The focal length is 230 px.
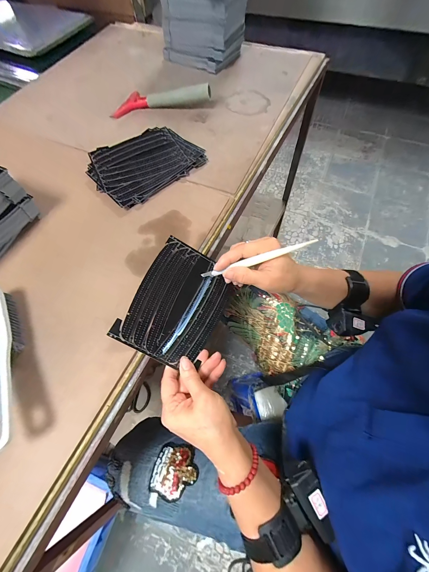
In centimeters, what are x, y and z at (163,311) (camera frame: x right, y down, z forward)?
(-6.7, 3.4, 30.8)

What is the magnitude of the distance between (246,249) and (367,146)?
1.598 metres

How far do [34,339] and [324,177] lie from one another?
153.0 centimetres

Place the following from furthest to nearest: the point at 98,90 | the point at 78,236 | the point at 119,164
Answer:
1. the point at 98,90
2. the point at 119,164
3. the point at 78,236

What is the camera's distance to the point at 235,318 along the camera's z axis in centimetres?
57.8

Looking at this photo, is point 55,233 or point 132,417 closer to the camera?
point 55,233

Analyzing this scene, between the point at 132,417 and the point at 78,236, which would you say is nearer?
the point at 78,236

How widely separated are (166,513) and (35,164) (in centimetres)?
65.4

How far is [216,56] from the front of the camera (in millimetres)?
564

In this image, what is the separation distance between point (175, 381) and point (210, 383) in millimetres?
49

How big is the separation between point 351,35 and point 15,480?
66.46 inches

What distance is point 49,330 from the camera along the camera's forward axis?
29.8cm

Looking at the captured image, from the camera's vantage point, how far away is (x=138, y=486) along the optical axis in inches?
15.37

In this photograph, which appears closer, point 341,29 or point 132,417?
point 132,417

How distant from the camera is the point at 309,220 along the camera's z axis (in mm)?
1273

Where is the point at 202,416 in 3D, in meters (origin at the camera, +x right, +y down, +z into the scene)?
(-0.013, 0.138, 0.248)

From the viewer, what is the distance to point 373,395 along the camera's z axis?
23.0 centimetres

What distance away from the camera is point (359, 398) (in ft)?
0.807

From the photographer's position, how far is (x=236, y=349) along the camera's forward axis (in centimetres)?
102.7

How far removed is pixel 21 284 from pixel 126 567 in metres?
0.992

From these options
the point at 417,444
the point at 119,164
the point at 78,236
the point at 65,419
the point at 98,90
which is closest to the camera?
the point at 417,444

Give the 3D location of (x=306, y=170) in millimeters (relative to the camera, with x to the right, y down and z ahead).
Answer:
(550, -690, 1398)

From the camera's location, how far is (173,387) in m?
0.279
